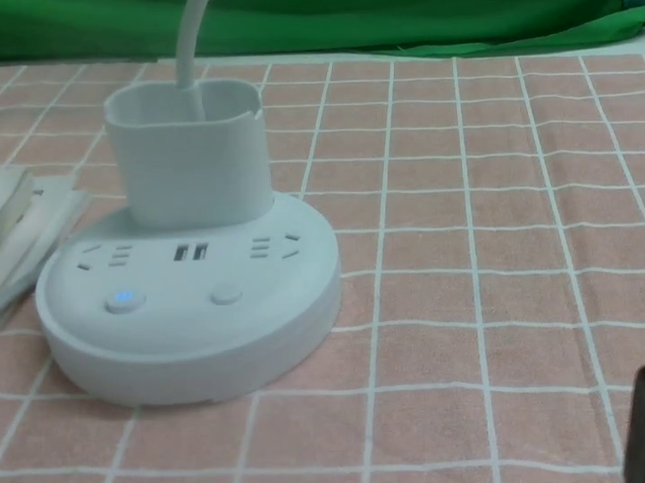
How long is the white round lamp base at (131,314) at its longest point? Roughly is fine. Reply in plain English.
13 cm, roughly.
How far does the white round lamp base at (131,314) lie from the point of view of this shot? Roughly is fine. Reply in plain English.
Looks like 34 cm.
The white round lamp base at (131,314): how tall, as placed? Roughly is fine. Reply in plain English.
I'd say 3 cm.
